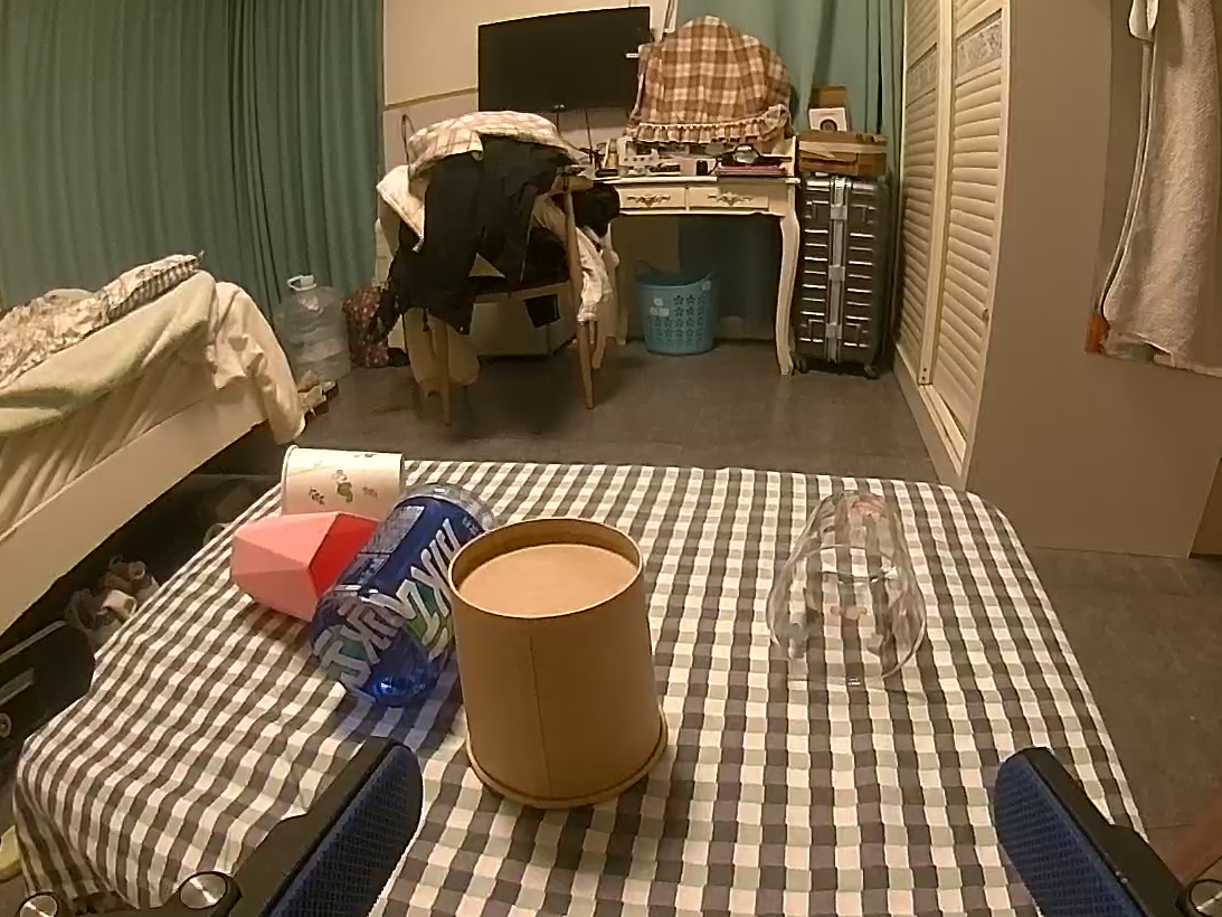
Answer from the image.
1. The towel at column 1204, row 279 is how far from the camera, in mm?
About 983 millimetres.
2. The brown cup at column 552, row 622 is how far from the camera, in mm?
About 222 millimetres.
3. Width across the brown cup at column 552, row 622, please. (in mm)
About 73 millimetres.
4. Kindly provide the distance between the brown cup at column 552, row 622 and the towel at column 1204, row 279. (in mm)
Close to 1354 millimetres.
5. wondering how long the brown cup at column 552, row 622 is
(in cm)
Roughly 11.6 centimetres.
